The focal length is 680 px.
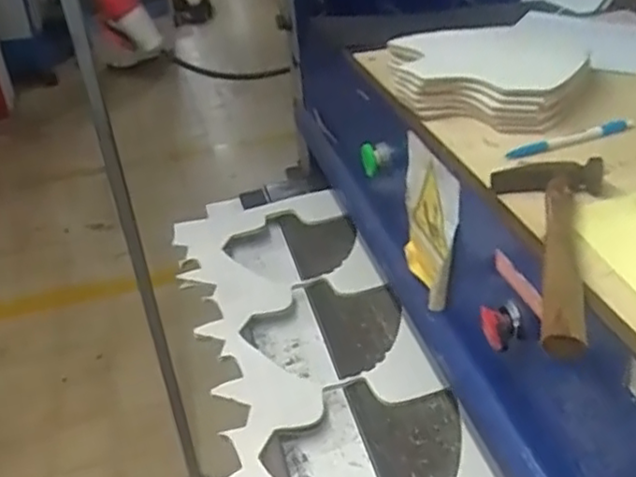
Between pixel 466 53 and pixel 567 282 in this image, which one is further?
pixel 466 53

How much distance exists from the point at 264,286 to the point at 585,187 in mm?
558

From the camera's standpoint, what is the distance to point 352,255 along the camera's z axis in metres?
1.02

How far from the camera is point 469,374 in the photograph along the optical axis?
0.69 metres

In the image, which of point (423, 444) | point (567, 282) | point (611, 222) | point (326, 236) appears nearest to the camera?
point (567, 282)

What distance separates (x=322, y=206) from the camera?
1204mm

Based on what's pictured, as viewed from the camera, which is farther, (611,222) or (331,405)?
(331,405)

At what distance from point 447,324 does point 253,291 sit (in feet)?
1.25

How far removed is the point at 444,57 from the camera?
0.83 meters

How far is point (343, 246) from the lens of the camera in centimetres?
103.3

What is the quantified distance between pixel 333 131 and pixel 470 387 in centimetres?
53.5

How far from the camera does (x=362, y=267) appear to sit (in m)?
1.00

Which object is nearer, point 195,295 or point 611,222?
point 611,222

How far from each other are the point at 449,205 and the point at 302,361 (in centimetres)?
37.2

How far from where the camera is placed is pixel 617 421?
0.44m

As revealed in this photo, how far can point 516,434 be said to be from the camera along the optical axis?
1.934 feet

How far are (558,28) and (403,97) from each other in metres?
0.33

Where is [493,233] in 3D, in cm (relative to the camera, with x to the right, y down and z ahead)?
(14.8, -0.4, 57.5)

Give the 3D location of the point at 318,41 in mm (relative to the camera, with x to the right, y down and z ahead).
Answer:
(1, -331, 1144)

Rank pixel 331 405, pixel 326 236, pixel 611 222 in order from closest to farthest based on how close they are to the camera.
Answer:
pixel 611 222 < pixel 331 405 < pixel 326 236

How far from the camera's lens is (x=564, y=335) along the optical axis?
387mm

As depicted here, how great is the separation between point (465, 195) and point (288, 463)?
1.267 feet

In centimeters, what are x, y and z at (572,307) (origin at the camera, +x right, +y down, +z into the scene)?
(15.2, 4.1, 40.6)
